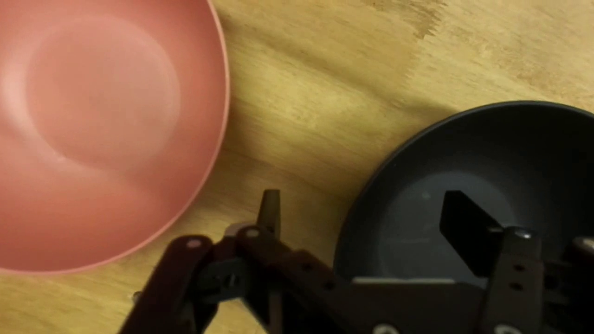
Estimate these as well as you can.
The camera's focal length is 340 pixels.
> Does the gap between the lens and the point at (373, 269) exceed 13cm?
yes
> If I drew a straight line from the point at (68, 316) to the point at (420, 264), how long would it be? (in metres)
0.23m
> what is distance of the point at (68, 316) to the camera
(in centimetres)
22cm
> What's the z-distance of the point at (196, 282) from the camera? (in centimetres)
10cm
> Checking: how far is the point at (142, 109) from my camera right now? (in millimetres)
206mm
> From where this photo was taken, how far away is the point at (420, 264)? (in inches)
9in
